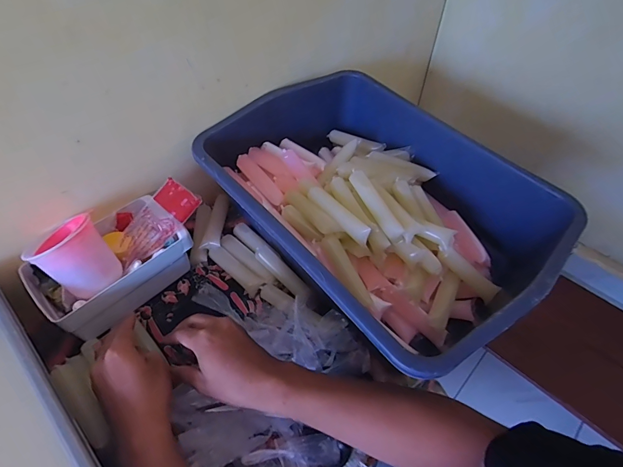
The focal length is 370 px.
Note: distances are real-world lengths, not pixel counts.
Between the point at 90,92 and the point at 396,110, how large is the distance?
0.464m

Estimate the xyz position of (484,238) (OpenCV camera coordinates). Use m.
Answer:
(0.286, 0.008, 0.604)

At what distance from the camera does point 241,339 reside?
1.337 ft

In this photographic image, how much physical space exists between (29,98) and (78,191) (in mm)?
124

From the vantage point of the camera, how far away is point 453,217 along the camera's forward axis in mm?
612

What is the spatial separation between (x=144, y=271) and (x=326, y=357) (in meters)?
0.276

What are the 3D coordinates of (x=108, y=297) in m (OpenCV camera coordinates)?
(-0.264, 0.084, 0.476)

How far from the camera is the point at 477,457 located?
1.187ft

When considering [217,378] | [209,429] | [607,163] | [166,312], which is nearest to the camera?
[217,378]

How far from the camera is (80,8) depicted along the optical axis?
0.394m

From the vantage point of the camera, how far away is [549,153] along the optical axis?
0.996 meters

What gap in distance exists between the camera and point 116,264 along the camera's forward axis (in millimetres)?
500

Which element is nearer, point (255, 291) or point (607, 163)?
point (255, 291)

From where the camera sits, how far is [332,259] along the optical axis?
1.658 feet

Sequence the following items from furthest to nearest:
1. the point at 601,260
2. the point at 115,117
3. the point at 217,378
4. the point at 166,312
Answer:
the point at 601,260 > the point at 166,312 > the point at 115,117 > the point at 217,378

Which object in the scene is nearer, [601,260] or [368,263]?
[368,263]

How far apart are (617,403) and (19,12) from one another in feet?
4.065

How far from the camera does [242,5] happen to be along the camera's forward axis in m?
0.514

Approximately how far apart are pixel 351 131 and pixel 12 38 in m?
0.517

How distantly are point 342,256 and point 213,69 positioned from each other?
13.09 inches

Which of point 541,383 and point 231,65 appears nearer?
point 231,65

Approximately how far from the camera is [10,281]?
1.554 ft

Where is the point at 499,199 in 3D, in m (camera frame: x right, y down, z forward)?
(0.293, -0.054, 0.569)
